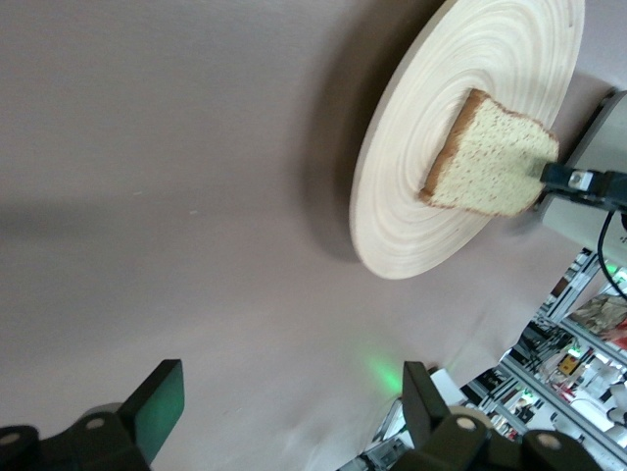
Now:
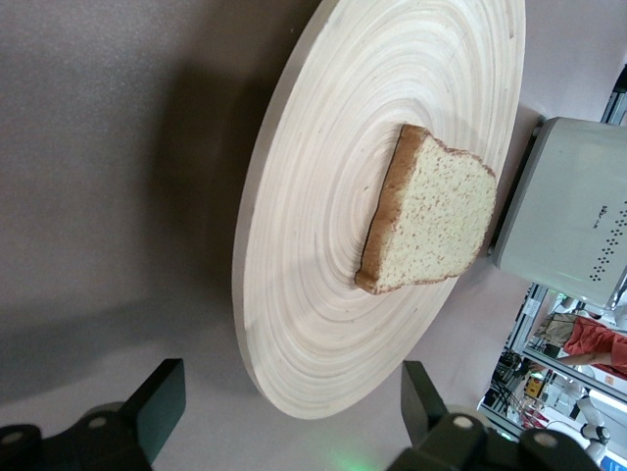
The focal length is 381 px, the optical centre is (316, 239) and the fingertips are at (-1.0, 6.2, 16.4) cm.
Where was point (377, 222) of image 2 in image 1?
[441, 156]
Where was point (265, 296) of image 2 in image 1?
[367, 183]
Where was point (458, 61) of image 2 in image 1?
[522, 43]
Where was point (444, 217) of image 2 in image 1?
[499, 164]
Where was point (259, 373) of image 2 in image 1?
[356, 224]
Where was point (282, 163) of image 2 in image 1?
[392, 105]
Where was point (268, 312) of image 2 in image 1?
[366, 194]
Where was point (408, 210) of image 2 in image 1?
[464, 151]
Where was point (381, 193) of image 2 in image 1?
[448, 136]
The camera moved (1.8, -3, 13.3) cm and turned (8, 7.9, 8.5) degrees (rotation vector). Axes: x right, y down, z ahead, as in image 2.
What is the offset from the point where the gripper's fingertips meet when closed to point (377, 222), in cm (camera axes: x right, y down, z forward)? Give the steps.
Same point in image 1: (441, 156)
Lens distortion: small
With the camera's turn undone = (441, 156) rotated by (-8, -7.9, -8.5) degrees = (374, 199)
Disparity in y = 199 − 222 = -23 px
Pixels from centre = 199 − 239 = -40 px
Depth = (focal length × move down − pixels from centre × move ahead) ÷ disparity = (381 × (-3) − (-40) × 13.3) ÷ (-23) = (-1143 − (-532)) ÷ (-23) = -611 ÷ (-23) = 26.6 cm
Right of the camera = (x − centre x) × depth ÷ focal length = (377 − 316) × 26.6 ÷ 381 = 4.3 cm
Down from the camera = (y − centre y) × depth ÷ focal length = (222 − 239) × 26.6 ÷ 381 = -1.2 cm
Offset = (right, down, depth) − fingertips = (4.3, -1.2, 26.6) − (-1.0, 6.2, 16.4) = (5.3, -7.4, 10.2) cm
Between the fingers? no
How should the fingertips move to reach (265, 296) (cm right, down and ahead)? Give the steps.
Same point in image 1: (367, 183)
Lens distortion: small
With the camera's turn undone = (367, 183) rotated by (-8, -7.9, -8.5) degrees = (309, 234)
Disparity in y = 234 − 296 = -62 px
Pixels from centre = 234 − 239 = -5 px
Depth = (focal length × move down − pixels from centre × move ahead) ÷ disparity = (381 × (-3) − (-5) × 13.3) ÷ (-62) = (-1143 − (-66.5)) ÷ (-62) = -1076.5 ÷ (-62) = 17.4 cm
Right of the camera = (x − centre x) × depth ÷ focal length = (265 − 316) × 17.4 ÷ 381 = -2.3 cm
Down from the camera = (y − centre y) × depth ÷ focal length = (296 − 239) × 17.4 ÷ 381 = 2.6 cm
Offset = (right, down, depth) − fingertips = (-2.3, 2.6, 17.4) − (-1.0, 6.2, 16.4) = (-1.3, -3.6, 1.0) cm
Between the fingers? no
